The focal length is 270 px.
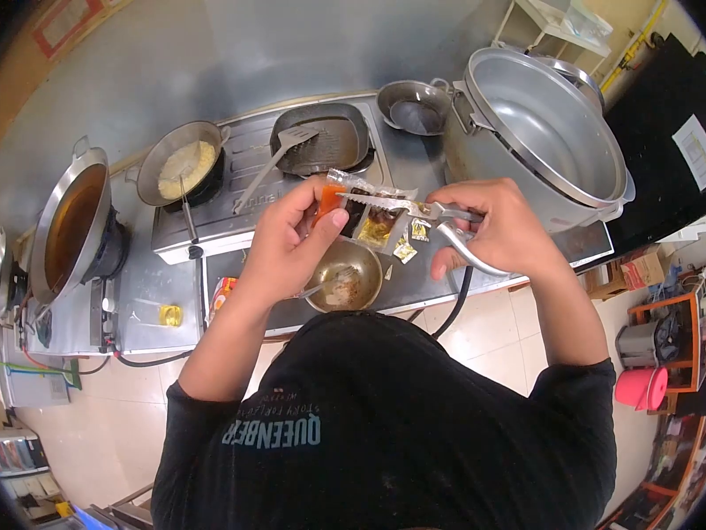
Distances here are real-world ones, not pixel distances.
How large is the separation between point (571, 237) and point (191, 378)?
109.9cm

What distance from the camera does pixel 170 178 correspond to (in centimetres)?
60.5

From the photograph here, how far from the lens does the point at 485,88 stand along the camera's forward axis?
1.662ft

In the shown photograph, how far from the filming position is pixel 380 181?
670 millimetres

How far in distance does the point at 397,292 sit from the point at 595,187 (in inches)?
25.11

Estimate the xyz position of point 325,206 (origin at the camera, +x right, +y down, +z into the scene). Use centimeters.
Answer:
(-2.4, -5.0, 22.9)

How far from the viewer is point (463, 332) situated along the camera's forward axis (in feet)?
5.161

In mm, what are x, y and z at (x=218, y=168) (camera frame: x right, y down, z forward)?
(-382, -273, 668)

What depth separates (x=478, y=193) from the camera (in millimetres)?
218

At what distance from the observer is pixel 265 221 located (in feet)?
0.750

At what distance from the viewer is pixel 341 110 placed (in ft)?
2.151

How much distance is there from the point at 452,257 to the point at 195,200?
2.279ft

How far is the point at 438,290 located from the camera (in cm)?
69.9

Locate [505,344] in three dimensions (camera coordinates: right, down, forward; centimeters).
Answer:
(97.0, 51.2, 149.2)

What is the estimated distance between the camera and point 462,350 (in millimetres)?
1621
